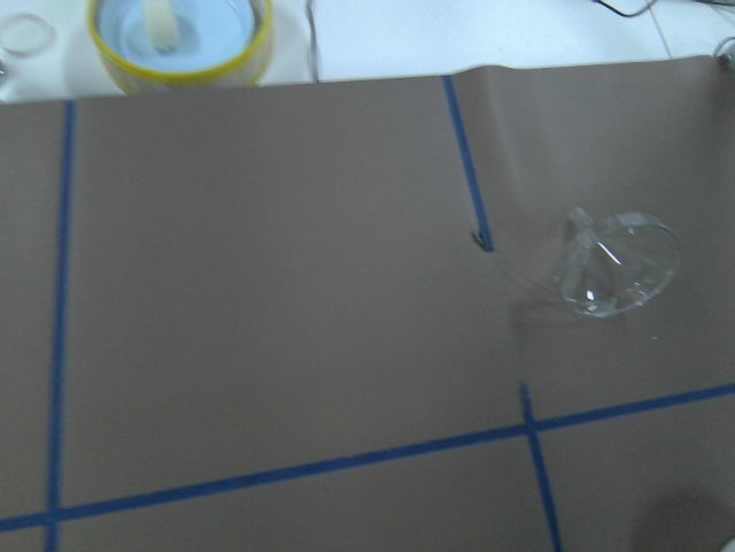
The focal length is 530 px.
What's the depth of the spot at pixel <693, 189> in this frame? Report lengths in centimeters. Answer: 59.7 cm
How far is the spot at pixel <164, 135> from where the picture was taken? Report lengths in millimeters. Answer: 536 mm
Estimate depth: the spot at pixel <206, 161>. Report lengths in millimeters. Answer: 533 mm
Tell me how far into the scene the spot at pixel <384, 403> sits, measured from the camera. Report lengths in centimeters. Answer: 47.8 cm
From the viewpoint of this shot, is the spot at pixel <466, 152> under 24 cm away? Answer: no
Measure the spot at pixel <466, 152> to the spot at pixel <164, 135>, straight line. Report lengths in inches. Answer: 12.3 in
